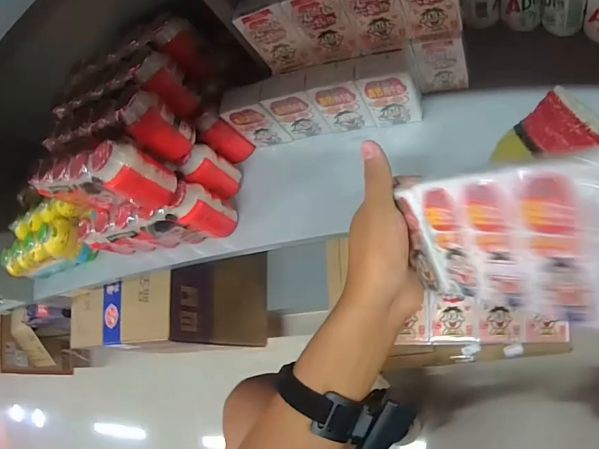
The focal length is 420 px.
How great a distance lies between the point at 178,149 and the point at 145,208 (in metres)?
0.073

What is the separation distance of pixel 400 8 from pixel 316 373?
314 mm

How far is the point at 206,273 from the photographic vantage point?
76.5cm

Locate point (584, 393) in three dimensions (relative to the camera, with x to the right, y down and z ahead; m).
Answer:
(0.560, 0.330, 0.647)

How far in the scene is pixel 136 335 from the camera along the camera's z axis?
67.6 cm

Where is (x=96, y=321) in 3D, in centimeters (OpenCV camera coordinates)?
(-40.6, 15.6, 73.8)

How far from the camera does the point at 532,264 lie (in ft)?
0.664

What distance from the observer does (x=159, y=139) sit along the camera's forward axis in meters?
0.407

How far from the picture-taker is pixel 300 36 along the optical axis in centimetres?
37.9

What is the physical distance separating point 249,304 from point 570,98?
73.7cm

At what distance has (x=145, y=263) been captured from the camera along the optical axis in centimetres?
57.1

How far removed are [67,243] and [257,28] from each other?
0.427 meters

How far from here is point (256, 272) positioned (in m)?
0.931

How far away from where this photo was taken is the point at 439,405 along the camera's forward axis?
0.805 metres

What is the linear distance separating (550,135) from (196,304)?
0.611 m

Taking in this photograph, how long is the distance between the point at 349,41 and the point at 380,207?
0.181 m

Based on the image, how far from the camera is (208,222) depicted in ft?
1.525

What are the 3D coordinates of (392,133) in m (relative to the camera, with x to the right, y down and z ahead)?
(0.096, -0.101, 0.450)
